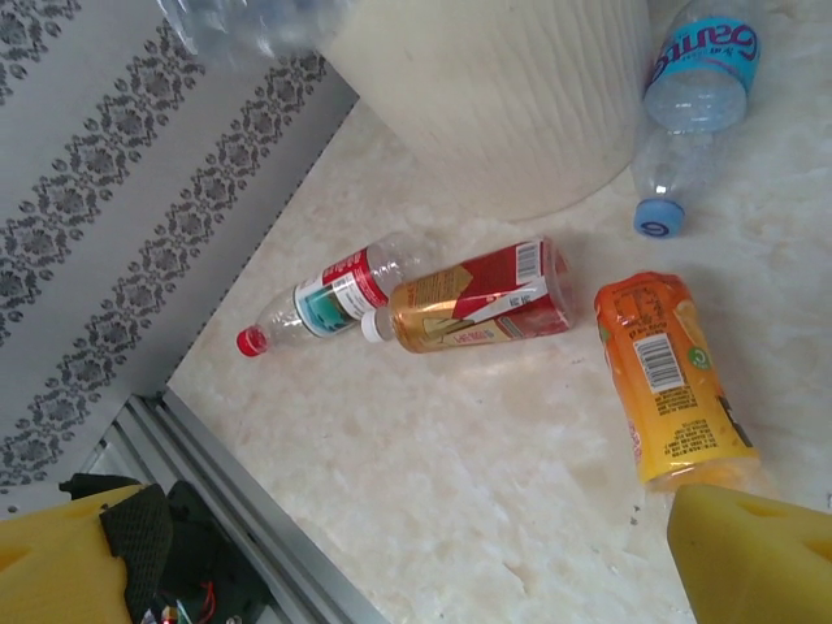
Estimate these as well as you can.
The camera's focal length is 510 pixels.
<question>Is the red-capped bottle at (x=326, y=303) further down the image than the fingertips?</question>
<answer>No.</answer>
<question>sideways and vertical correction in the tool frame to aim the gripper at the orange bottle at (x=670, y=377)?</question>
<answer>Right: 144 millimeters / down: 83 millimeters.</answer>
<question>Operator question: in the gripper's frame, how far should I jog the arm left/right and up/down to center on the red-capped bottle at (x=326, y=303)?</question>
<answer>Left: 85 millimeters / down: 129 millimeters.</answer>
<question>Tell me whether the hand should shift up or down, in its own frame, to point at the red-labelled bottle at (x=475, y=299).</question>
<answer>Down.</answer>
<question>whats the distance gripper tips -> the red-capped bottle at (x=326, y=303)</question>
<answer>Approximately 409 millimeters.</answer>
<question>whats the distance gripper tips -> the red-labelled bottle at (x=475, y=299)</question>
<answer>Approximately 297 millimeters.</answer>
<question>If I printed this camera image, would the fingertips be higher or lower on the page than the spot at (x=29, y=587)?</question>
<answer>Higher.</answer>
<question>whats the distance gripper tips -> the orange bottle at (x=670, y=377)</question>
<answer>Approximately 241 millimeters.</answer>
